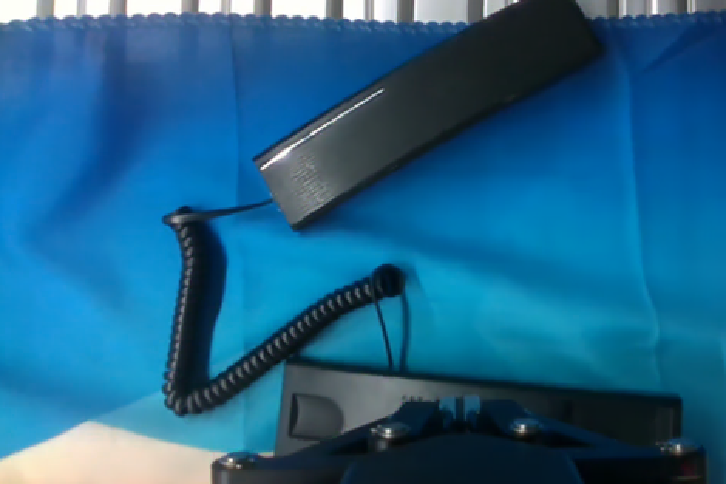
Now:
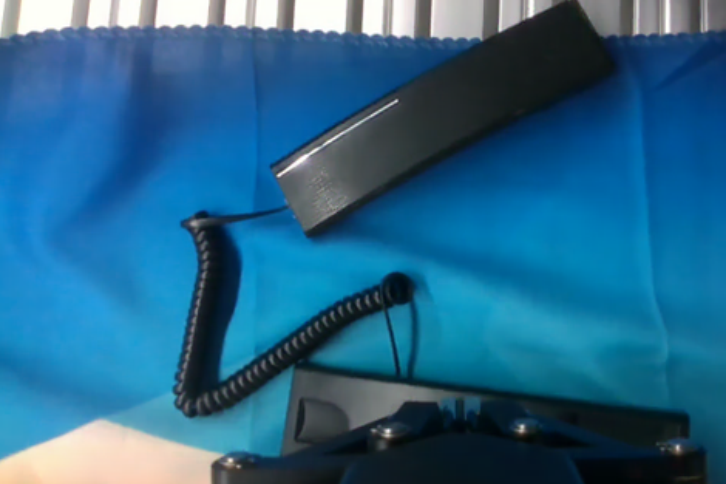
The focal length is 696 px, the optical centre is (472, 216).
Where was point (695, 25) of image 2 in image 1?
[682, 5]
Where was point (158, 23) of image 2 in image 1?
[130, 12]
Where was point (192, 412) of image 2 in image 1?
[183, 410]
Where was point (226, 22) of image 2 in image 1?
[201, 9]
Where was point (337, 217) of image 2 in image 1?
[324, 210]
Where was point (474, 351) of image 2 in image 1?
[467, 341]
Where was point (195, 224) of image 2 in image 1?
[177, 221]
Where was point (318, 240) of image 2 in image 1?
[306, 233]
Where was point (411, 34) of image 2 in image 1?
[394, 19]
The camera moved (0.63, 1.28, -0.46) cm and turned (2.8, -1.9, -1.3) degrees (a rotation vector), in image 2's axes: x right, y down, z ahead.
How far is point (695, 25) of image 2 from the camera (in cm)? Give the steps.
In image 1: (682, 5)
Lens distortion: small
Without the rotation = (682, 5) rotated by (-2.8, 1.9, 1.3) degrees = (709, 45)
Disparity in y = 45 - 25 = 20 px
Pixels from centre = 45 - 216 = -171 px
Depth = (focal length × move down - pixels from centre × move ahead) / disparity = (696 × 1.28 - (-171) × (-0.46)) / 20 = (890.88 - 78.66) / 20 = 812.22 / 20 = 40.6 cm
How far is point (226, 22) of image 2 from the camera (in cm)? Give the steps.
In image 1: (201, 9)
Lens distortion: small
Without the rotation = (201, 9) rotated by (-2.8, 1.9, 1.3) degrees = (235, 42)
Disparity in y = 42 - 22 = 20 px
Pixels from centre = 42 - 216 = -174 px
Depth = (focal length × move down - pixels from centre × move ahead) / disparity = (696 × 1.28 - (-174) × (-0.46)) / 20 = (890.88 - 80.04) / 20 = 810.84 / 20 = 40.5 cm
